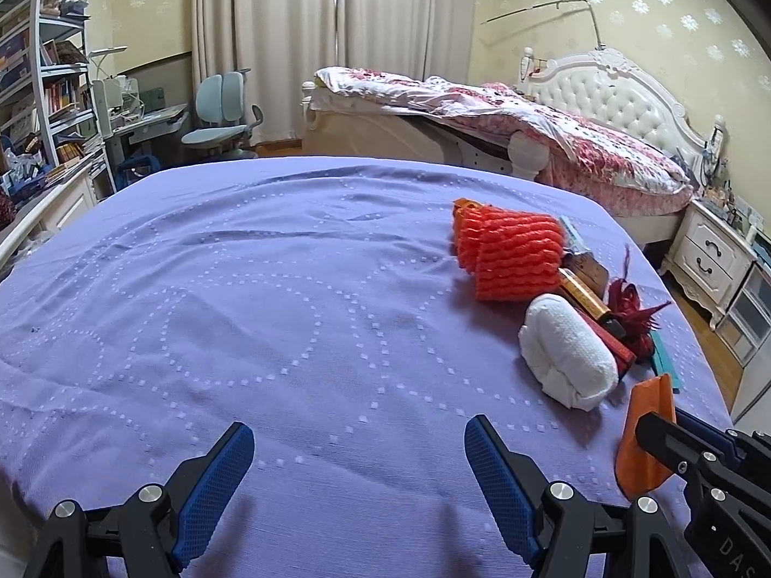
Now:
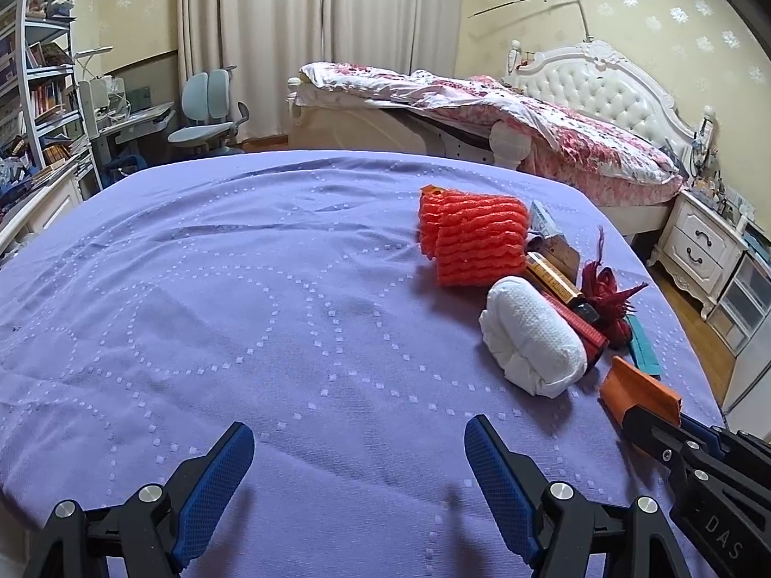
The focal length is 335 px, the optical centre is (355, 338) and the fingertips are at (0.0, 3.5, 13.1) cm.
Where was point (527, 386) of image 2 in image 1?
[564, 399]
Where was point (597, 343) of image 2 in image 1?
[625, 358]
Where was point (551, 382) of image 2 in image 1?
[586, 396]
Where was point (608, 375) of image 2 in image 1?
[634, 389]
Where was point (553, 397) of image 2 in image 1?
[588, 410]
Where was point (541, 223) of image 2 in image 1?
[570, 239]
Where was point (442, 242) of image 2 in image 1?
[484, 258]
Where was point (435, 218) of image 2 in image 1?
[475, 234]
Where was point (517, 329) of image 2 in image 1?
[557, 346]
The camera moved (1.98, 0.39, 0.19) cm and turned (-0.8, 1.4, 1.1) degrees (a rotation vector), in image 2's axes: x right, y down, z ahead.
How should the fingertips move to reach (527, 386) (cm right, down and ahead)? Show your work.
Same point in image 1: (564, 399)
Lens distortion: too large to triangulate
Depth ≈ 14.3 cm
Right of the camera ≈ 8.2 cm
Down from the camera ≈ 2.3 cm
Offset = (right, down, depth) − fingertips = (8.2, 2.3, 14.3) − (0.0, 3.5, 13.1) = (8.2, -1.2, 1.2) cm
If I closed now, would that point be between the fingertips? no
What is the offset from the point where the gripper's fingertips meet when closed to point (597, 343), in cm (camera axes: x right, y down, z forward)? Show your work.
Same point in image 1: (625, 358)
Lens distortion: too large to triangulate
Depth ≈ 14.4 cm
Right of the camera ≈ 12.9 cm
Down from the camera ≈ 0.2 cm
Offset = (right, down, depth) − fingertips = (12.9, 0.2, 14.4) − (0.0, 3.5, 13.1) = (12.9, -3.3, 1.3) cm
If I closed now, would that point be between the fingertips? no
